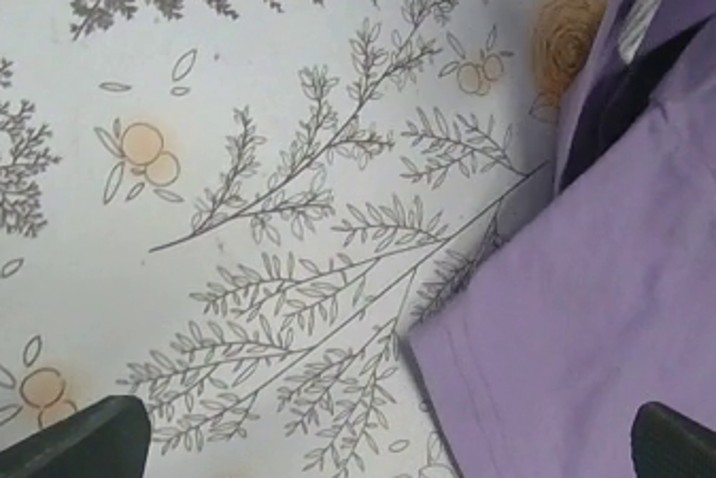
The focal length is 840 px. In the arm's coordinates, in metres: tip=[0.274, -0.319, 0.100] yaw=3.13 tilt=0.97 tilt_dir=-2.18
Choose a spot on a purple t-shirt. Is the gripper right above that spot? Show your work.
Purple t-shirt: pixel (646, 287)
Spot straight below the gripper: (190, 358)
Error right in the image ≈ 0.179 m
Error up in the image ≈ 0.009 m
Image right, in the arm's axes = (cos(yaw), sin(yaw)) = (cos(3.13), sin(3.13)) = (-1.000, 0.012)
Image up, in the arm's axes = (-sin(yaw), cos(yaw)) = (-0.012, -1.000)
Move = error right × image right + error up × image up = 0.179 × (-1.000, 0.012) + 0.009 × (-0.012, -1.000) = (-0.179, -0.007) m
New position = tip + move = (0.274, -0.319) + (-0.179, -0.007) = (0.095, -0.326) m
Distance to move = √((-0.179)² + (-0.007)²) = 0.179 m
Lined up (within 0.02 m)? 0.179 ≥ 0.02, so no
